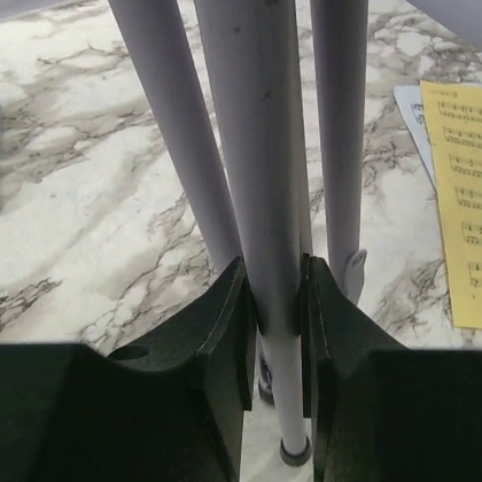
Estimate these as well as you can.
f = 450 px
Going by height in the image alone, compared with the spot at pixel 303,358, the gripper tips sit higher.
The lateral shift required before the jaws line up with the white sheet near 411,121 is 12.8 centimetres to the right.
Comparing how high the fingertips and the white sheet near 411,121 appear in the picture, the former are lower.
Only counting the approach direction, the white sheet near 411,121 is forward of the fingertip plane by 30.8 centimetres.
